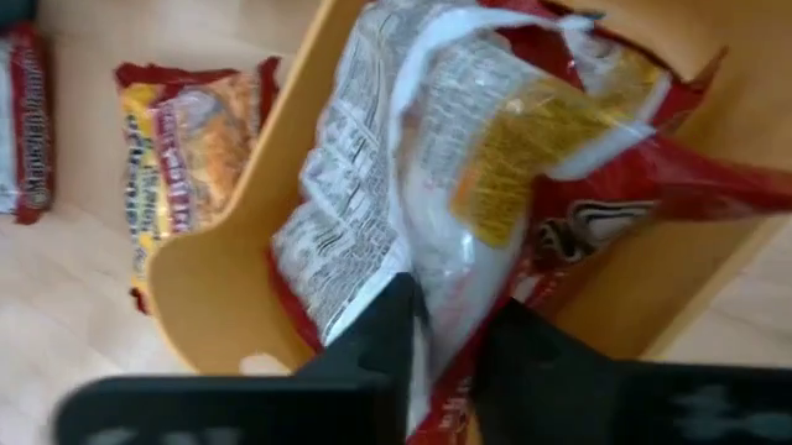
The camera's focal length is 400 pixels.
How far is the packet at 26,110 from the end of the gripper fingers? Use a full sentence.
The straight-line distance between the gripper tips and the packet at 26,110 is 319 mm.
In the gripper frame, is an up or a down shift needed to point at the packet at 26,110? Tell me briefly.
The gripper should go up.
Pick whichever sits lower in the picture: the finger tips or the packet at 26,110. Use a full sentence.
In the picture, the finger tips appear lower than the packet at 26,110.
